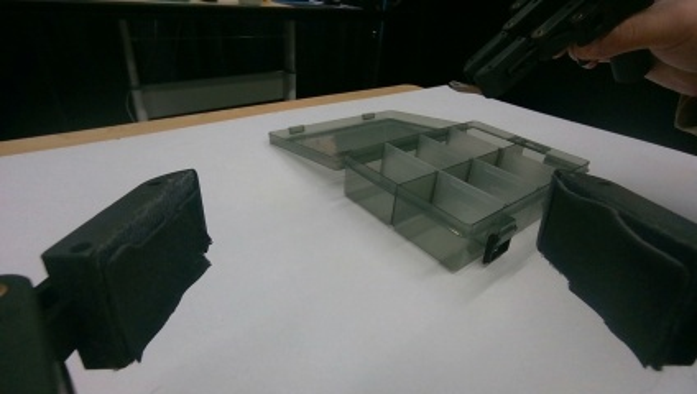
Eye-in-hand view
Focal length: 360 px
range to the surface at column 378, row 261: 10.0 inches
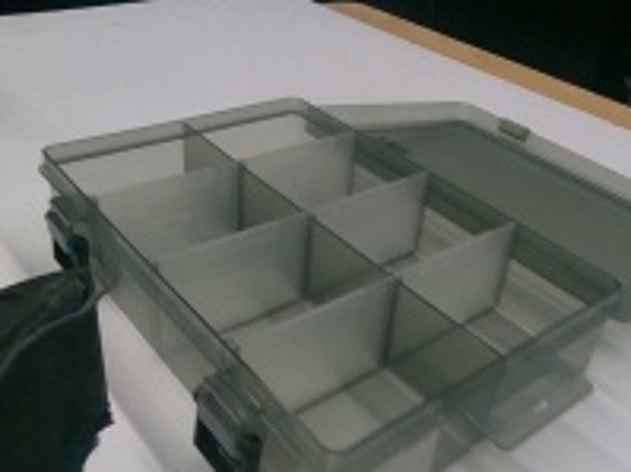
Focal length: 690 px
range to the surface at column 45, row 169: 11.3 inches
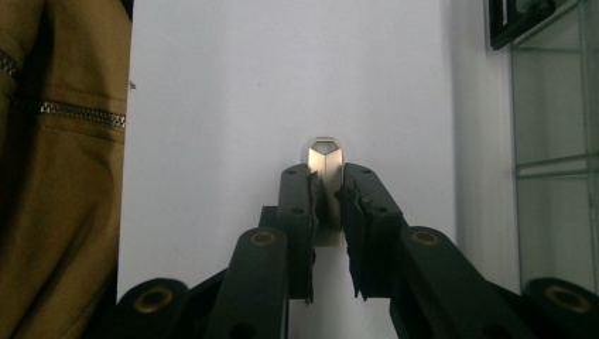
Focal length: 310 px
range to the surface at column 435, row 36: 4.6 inches
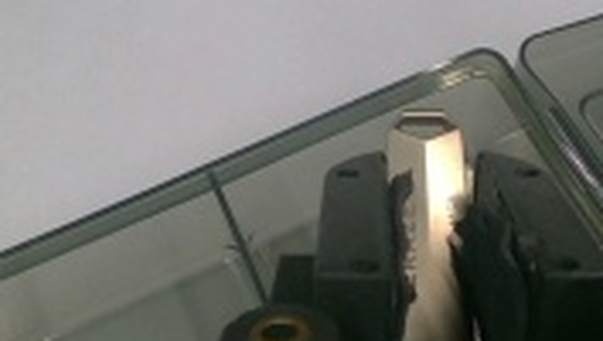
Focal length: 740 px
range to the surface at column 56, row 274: 5.9 inches
